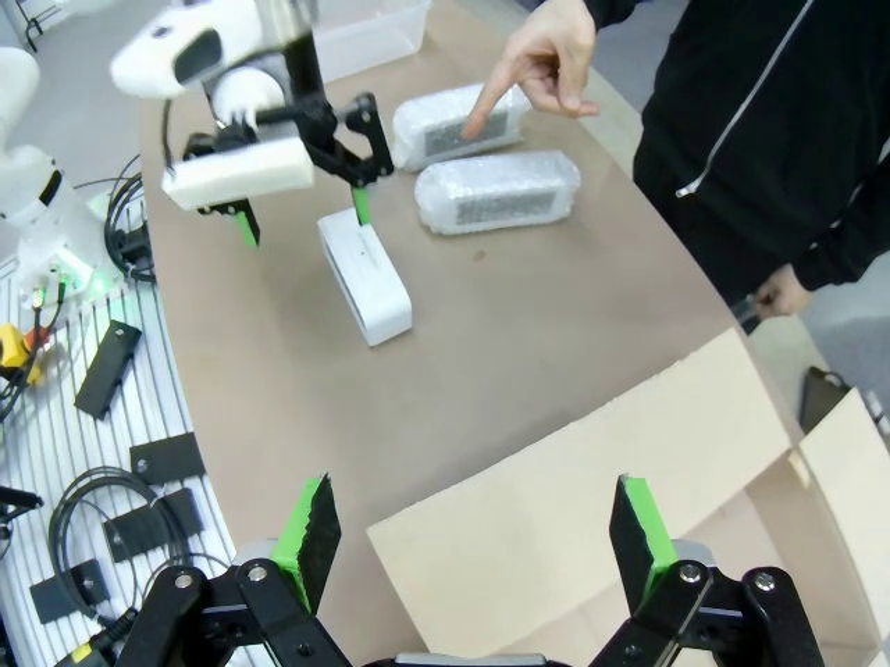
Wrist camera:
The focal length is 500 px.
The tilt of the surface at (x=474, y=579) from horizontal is 10°.
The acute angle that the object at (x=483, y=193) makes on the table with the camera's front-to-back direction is 78°.
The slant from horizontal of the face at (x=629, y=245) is 0°.
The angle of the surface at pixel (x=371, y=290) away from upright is 86°.
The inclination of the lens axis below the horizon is 66°.
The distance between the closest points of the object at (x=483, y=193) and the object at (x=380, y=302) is 63 mm.
